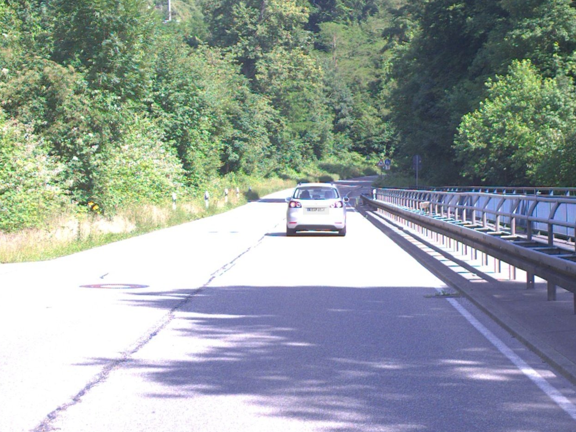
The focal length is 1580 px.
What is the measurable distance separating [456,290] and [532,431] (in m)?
11.7

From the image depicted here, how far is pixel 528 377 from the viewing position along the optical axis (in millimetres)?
11052

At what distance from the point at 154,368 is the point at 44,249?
68.2 ft

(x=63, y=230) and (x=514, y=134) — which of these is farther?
(x=514, y=134)

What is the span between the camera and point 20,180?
37.5 m

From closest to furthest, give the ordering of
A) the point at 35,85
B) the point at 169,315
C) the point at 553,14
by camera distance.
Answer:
the point at 169,315
the point at 35,85
the point at 553,14

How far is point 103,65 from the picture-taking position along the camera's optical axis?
152 ft

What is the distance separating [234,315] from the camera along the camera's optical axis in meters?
16.2

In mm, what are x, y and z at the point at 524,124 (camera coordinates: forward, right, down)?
(70305, 10543, -4080)

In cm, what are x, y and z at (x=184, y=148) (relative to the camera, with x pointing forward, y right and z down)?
(7501, -493, -320)

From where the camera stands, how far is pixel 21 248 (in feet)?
100

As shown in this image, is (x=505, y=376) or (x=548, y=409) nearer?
(x=548, y=409)

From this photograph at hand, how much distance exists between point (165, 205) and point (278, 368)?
43.1 metres

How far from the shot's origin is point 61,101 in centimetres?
4503

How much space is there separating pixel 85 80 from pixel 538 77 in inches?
1191

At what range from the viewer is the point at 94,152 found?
45.1 m

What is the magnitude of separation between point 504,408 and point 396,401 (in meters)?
0.73

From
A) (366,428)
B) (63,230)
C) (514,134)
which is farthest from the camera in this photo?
(514,134)

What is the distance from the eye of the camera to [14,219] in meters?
33.8

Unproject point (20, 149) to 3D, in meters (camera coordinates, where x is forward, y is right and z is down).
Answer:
(38.21, -6.46, -1.60)

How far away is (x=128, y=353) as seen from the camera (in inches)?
493

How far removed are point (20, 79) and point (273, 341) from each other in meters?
33.0

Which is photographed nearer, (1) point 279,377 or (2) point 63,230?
(1) point 279,377
